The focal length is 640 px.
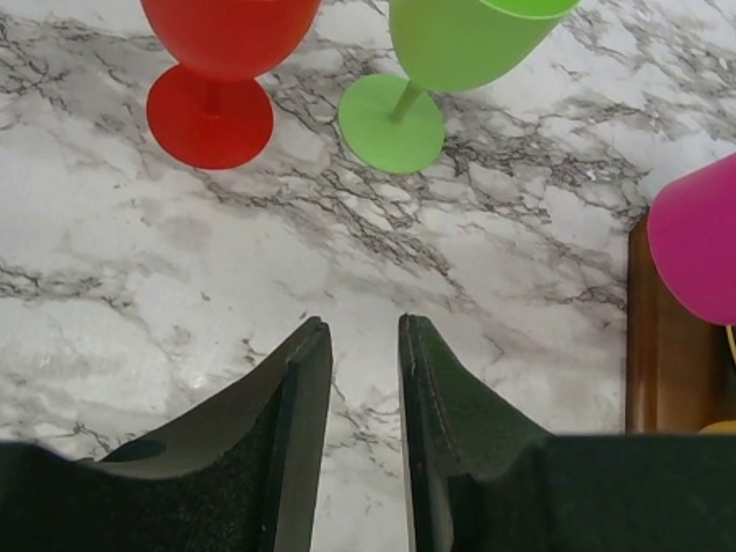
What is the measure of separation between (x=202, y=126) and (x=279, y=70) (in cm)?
6.7

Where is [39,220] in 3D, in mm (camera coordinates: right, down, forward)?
(-175, -30, 346)

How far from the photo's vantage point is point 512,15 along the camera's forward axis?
0.260m

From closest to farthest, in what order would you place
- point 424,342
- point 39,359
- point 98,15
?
point 424,342 → point 39,359 → point 98,15

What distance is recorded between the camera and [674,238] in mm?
305

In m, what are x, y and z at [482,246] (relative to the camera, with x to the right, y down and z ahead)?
(0.076, -0.019, 0.419)

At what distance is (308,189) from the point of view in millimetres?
395

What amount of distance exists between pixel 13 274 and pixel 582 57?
42.5cm

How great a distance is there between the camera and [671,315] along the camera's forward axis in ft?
1.408

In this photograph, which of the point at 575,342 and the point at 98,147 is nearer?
the point at 98,147

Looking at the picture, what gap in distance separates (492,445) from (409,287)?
322 mm

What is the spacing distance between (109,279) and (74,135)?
0.286 ft

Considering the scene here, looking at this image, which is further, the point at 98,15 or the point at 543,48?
the point at 543,48

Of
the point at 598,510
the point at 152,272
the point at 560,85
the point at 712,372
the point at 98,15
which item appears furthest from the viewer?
the point at 560,85

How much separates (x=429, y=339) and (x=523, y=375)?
29.5cm

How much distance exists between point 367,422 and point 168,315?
0.410ft

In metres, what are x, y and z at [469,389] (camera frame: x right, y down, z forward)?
(0.016, 0.017, 0.097)

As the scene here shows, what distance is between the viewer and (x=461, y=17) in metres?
0.271

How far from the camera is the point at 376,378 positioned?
14.74 inches

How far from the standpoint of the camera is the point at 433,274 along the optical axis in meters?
0.404

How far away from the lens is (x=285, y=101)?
408 mm

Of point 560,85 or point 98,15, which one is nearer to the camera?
point 98,15

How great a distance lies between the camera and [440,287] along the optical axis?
15.84 inches
